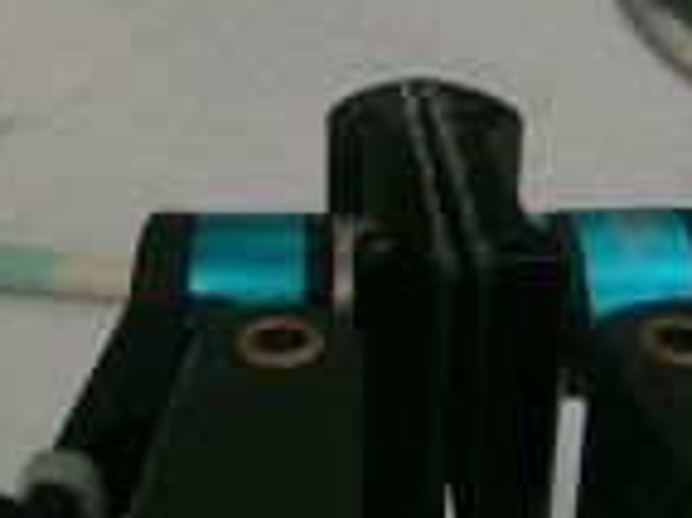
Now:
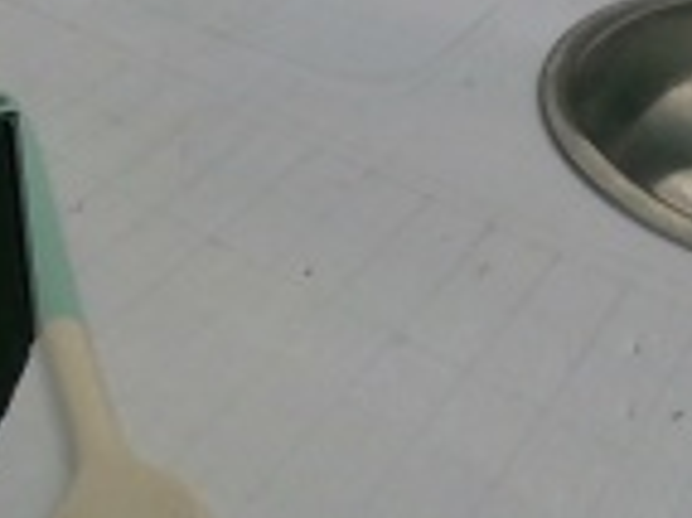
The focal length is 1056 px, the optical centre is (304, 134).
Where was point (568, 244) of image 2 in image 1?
[632, 127]
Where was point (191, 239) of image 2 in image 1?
[200, 129]
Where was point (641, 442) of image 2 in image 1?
out of view
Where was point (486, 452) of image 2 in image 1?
hidden
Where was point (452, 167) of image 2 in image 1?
[502, 38]
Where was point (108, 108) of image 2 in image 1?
out of view
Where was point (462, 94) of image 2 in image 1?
out of view
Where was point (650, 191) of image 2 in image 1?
out of view
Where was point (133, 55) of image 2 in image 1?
out of view
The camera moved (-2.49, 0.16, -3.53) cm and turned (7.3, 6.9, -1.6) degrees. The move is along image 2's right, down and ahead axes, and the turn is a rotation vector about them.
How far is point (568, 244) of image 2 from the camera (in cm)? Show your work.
Match in image 1: (632, 127)
Lens distortion: small
Without the rotation = (632, 127) rotated by (-7.3, -6.9, 1.6) degrees = (497, 268)
Parallax in x = 497 - 568 = -71 px
Pixels from centre = 497 - 304 = 193 px
Depth = (focal length × move right - pixels from centre × move ahead) / parallax = (1056 × (-2.49) - 193 × (-3.53)) / (-71) = (-2629.44 - (-681.29)) / (-71) = -1948.15 / (-71) = 27.4 cm
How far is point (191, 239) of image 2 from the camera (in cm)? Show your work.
Match in image 1: (200, 129)
Lens distortion: small
Without the rotation = (200, 129) rotated by (-7.3, -6.9, 1.6) degrees = (66, 261)
Parallax in x = 66 - 191 = -125 px
Pixels from centre = 66 - 304 = -238 px
Depth = (focal length × move right - pixels from centre × move ahead) / parallax = (1056 × (-2.49) - (-238) × (-3.53)) / (-125) = (-2629.44 - 840.14) / (-125) = -3469.58 / (-125) = 27.8 cm
